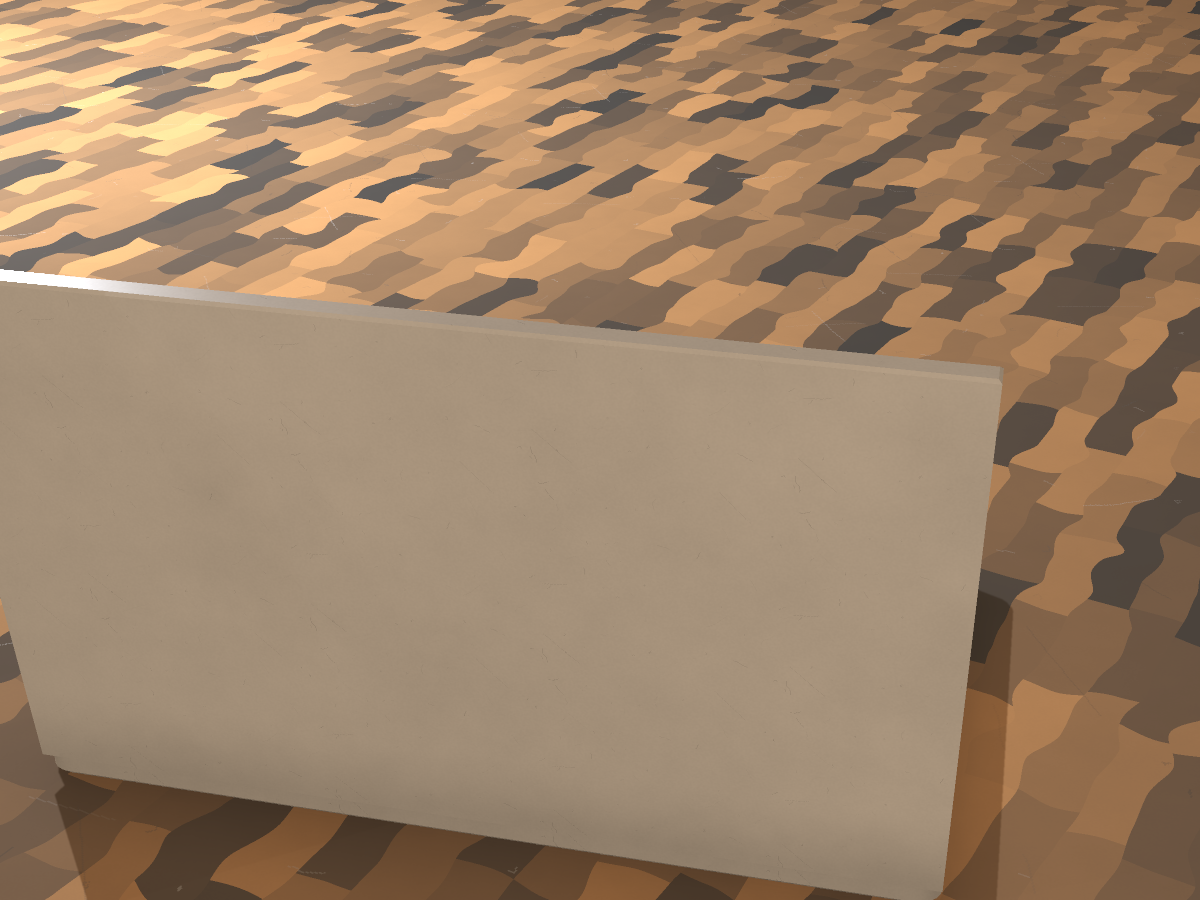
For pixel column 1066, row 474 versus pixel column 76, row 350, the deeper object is pixel column 1066, row 474.
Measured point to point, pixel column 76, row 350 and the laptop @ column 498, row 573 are 5.4 inches apart.
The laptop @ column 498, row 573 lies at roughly 21.5 inches from the camera.
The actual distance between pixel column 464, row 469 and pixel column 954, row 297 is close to 23.2 inches.
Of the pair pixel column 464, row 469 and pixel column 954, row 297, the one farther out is pixel column 954, row 297.
